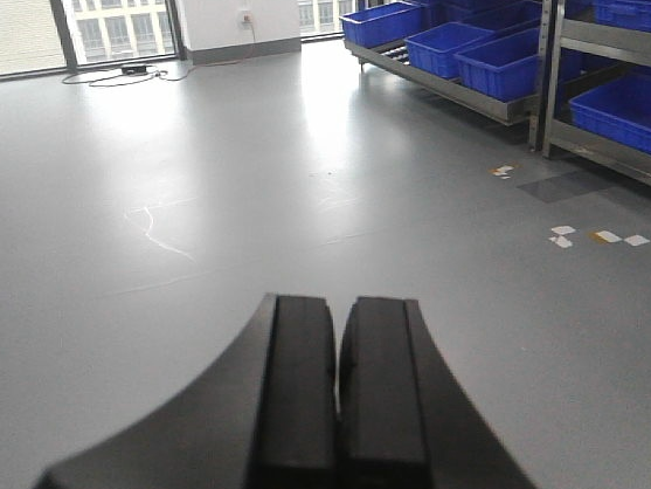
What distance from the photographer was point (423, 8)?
345.4cm

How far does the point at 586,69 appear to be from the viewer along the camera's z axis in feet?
8.101

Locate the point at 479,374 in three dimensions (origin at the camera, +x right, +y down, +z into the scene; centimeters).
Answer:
(35.0, 29.5, 133.9)

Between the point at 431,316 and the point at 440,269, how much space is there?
225 millimetres

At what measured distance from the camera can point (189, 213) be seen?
2.123 metres

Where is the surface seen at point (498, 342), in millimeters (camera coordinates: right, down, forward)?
(420, 236, 1427)

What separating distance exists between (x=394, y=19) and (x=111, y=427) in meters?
2.891

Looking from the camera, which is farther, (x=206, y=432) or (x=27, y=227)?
(x=27, y=227)

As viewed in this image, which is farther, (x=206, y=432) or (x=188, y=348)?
(x=188, y=348)

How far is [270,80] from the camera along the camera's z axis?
3719 millimetres

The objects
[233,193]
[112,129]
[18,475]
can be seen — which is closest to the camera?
[18,475]

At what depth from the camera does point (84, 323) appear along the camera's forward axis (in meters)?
1.579

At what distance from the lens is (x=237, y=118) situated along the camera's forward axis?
3.062 meters

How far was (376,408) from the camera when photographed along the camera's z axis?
0.295ft

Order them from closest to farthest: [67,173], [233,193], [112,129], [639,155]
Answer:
[639,155] < [233,193] < [67,173] < [112,129]

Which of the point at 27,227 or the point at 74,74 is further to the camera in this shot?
the point at 74,74

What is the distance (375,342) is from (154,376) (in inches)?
54.34

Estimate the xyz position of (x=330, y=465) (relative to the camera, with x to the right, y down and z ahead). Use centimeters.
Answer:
(0.1, 3.1, 8.3)

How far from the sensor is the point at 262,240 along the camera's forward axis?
1.920m

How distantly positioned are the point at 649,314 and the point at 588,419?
430mm

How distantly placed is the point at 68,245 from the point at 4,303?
0.336 metres

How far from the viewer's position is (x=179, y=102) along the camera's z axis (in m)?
3.370

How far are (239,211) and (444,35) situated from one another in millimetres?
1609
